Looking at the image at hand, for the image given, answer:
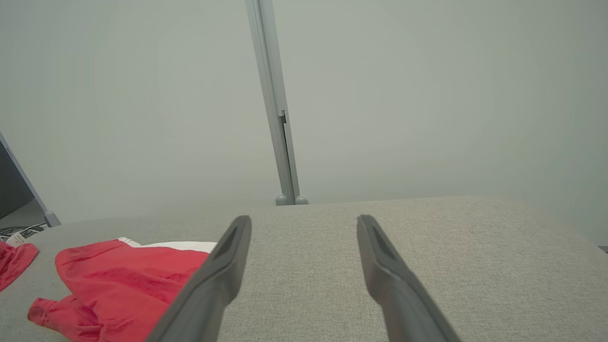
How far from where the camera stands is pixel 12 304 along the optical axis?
12.82 inches

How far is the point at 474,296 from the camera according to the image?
10.39 inches

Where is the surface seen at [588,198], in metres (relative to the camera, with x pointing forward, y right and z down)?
(0.686, 0.769, 0.074)

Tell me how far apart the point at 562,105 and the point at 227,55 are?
2.690ft

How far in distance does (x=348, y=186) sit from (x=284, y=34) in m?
0.430

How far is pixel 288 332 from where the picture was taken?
0.243 m

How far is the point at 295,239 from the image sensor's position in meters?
0.388

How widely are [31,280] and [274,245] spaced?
38.8 cm

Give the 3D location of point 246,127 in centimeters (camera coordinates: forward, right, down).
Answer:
(77.1, -16.5, -12.5)

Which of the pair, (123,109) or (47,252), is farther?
(123,109)

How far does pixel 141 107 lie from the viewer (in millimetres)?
788

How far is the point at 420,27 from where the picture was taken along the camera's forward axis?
0.611 meters

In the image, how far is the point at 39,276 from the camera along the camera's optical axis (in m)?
0.380

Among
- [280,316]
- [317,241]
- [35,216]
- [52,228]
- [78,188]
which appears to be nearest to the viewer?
[280,316]

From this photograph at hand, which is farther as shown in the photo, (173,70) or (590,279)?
(173,70)

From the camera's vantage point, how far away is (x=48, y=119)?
0.841 meters

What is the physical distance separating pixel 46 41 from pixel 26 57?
0.100 metres

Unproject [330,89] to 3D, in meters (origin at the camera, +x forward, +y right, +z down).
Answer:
(0.688, 0.065, -0.205)

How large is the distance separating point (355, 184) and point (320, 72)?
0.319 meters

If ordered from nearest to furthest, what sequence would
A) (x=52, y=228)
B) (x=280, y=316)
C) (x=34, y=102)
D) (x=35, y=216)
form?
(x=280, y=316) → (x=52, y=228) → (x=34, y=102) → (x=35, y=216)

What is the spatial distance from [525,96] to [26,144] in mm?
1523

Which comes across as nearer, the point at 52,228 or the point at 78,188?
the point at 52,228

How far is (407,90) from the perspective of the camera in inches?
26.09
